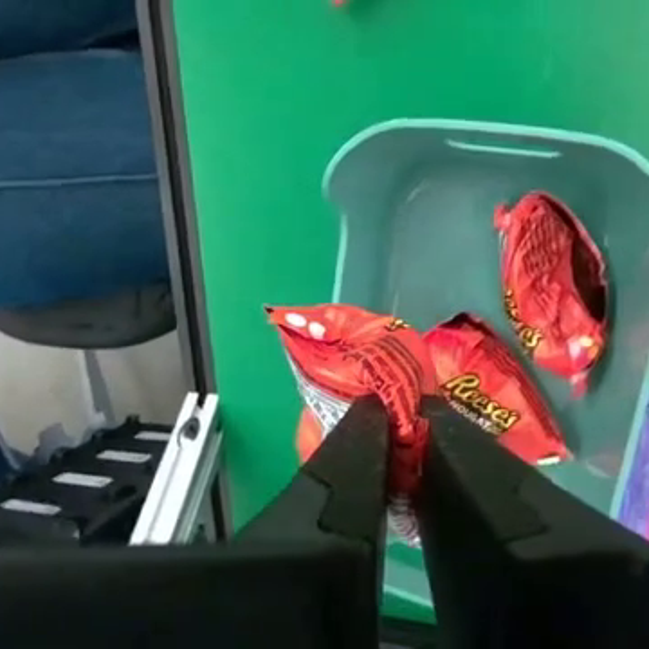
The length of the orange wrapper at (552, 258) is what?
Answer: 2.4 inches.
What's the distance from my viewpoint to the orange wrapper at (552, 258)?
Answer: 7.6 inches.
